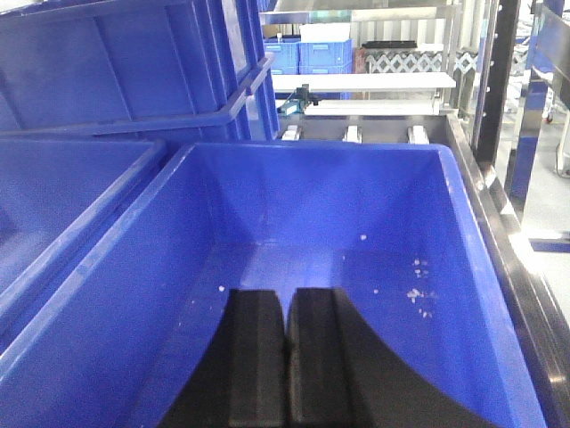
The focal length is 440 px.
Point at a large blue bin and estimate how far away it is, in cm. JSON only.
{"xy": [372, 220], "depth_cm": 60.7}
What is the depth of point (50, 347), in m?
0.339
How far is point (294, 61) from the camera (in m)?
2.408
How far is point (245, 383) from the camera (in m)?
0.080
